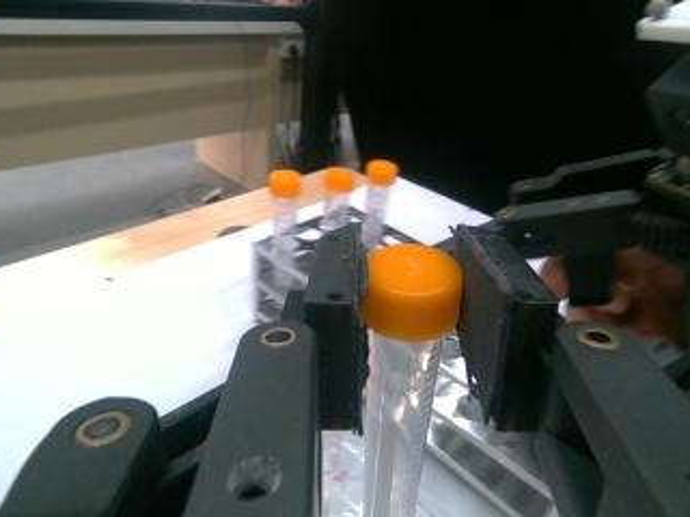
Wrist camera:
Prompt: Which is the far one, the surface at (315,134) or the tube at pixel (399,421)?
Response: The surface at (315,134)

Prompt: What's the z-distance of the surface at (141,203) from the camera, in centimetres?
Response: 198.4 centimetres

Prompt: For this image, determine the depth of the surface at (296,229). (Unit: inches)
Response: 12.9 inches

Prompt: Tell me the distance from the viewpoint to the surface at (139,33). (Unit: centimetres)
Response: 136.3 centimetres

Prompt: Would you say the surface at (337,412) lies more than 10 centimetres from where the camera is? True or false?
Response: False

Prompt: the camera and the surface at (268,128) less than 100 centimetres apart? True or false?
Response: False

